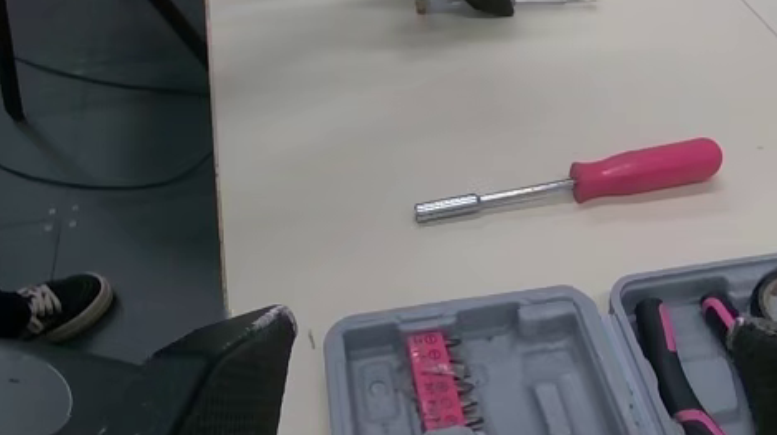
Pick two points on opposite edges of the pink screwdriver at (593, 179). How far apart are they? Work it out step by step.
Actual size ≈ 16.9 cm
Opposite edges: (414, 214), (722, 155)
Size in the image = √((722 − 414)² + (214 − 155)²) = 314 px
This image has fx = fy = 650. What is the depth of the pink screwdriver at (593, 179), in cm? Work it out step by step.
Distance = focal length × actual size ÷ size in the image = 650 × 16.9 ÷ 314 = 35.0 cm
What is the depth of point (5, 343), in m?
0.346
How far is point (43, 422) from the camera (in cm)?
33.7
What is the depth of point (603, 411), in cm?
26.2
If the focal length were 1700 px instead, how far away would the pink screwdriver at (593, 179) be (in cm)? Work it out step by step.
Distance = focal length × actual size ÷ size in the image = 1700 × 16.9 ÷ 314 = 91.5 cm
